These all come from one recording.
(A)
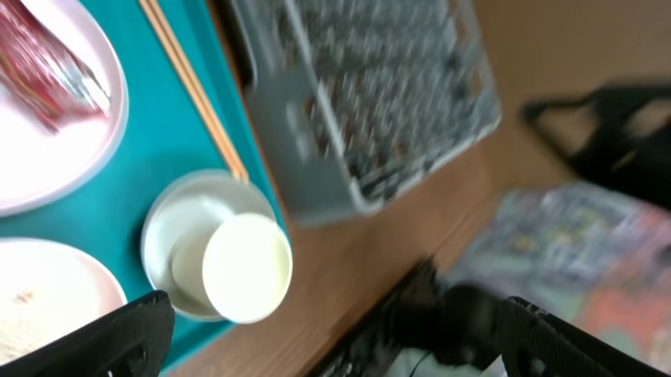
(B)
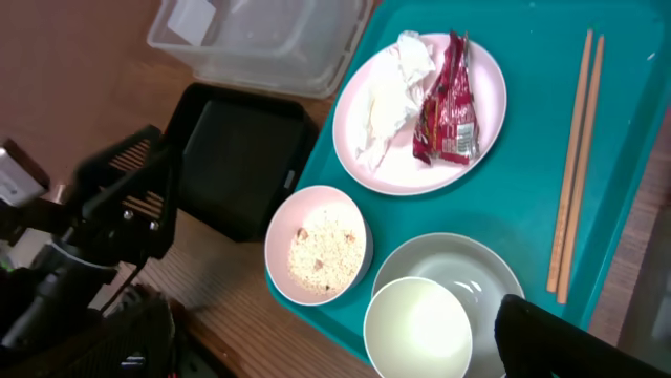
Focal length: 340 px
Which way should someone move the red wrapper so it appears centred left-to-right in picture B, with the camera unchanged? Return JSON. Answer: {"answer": "left"}
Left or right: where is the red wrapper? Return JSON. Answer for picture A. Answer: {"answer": "left"}
